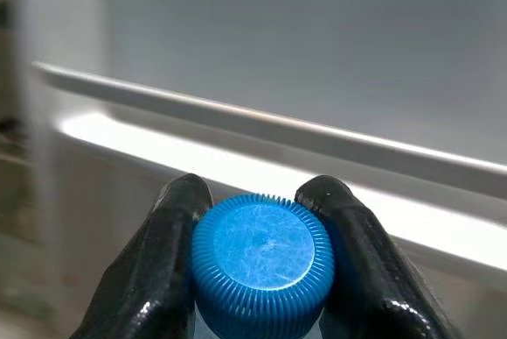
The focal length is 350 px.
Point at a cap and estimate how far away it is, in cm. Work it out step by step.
Pixel: (262, 267)
Edges: (192, 273), (333, 273)
Size in pixels = 333 - 192 = 141 px
True size ≈ 2.7 cm
Distance = focal length × true size / size in pixels = 350 × 2.7 / 141 = 6.7 cm
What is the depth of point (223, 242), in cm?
7.0
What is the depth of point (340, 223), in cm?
7.3
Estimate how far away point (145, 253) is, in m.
0.065
